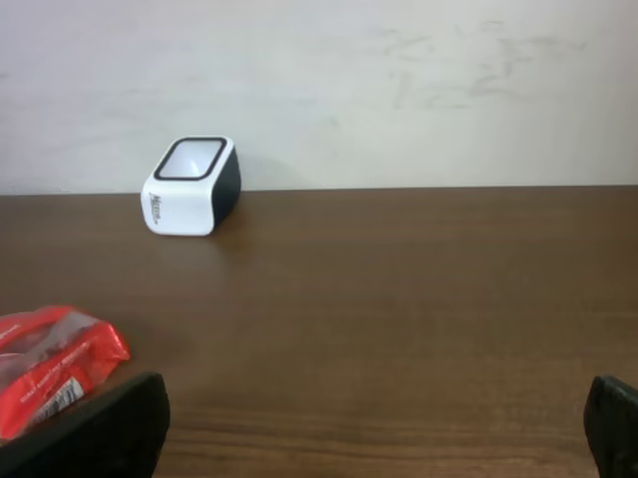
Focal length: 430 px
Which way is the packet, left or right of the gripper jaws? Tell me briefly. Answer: Left, as far as I can tell.
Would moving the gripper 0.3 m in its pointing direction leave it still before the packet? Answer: no
